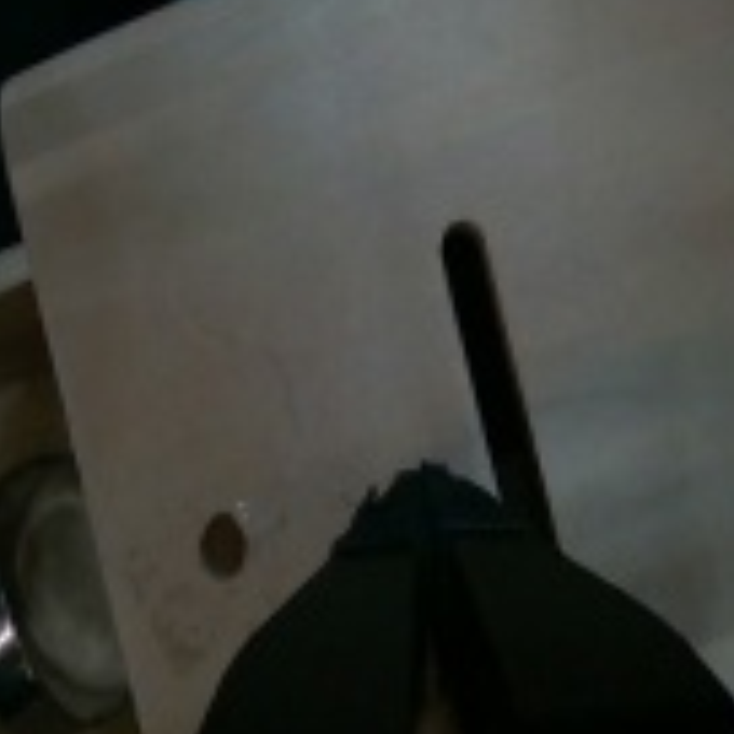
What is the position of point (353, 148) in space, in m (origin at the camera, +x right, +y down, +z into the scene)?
(-0.002, -0.029, 0.150)

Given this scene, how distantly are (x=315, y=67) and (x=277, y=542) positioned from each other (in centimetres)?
6.3

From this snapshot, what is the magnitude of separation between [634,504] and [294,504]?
5.9 cm

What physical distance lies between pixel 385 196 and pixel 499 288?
2.3 centimetres

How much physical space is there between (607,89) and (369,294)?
50 millimetres

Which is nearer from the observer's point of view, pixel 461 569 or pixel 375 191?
pixel 461 569

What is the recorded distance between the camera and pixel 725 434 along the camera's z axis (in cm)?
14.6

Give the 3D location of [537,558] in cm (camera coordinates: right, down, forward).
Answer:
(2.1, 1.8, 10.5)

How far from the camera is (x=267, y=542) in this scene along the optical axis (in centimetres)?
14.8

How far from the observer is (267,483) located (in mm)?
148

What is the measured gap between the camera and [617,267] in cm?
14.8

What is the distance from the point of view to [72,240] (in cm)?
15.1

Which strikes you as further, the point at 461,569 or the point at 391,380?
the point at 391,380

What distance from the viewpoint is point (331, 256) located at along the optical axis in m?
0.149

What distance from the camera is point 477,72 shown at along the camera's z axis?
0.150 m

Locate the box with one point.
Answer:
(580, 126)

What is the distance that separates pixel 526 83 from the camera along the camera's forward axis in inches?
5.87
